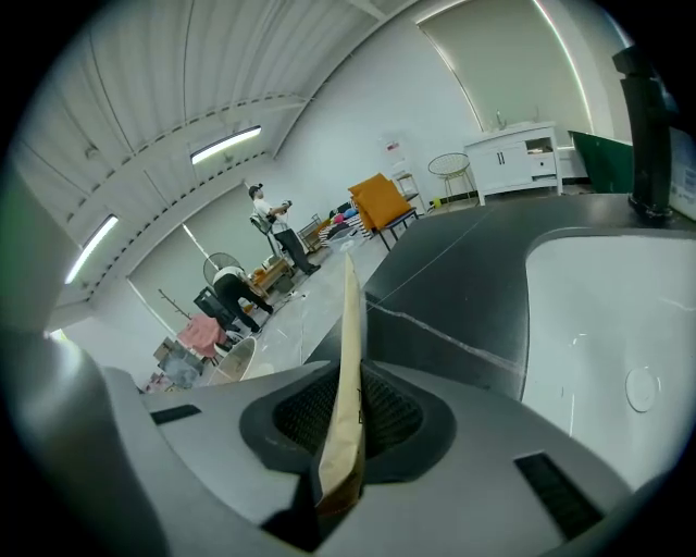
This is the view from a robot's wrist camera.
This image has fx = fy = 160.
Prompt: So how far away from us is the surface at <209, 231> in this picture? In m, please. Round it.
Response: 2.9 m.

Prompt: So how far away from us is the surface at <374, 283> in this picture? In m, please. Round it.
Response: 0.2 m.

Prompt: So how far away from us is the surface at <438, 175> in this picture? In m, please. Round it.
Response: 2.0 m.

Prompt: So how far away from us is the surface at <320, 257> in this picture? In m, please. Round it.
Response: 3.6 m.

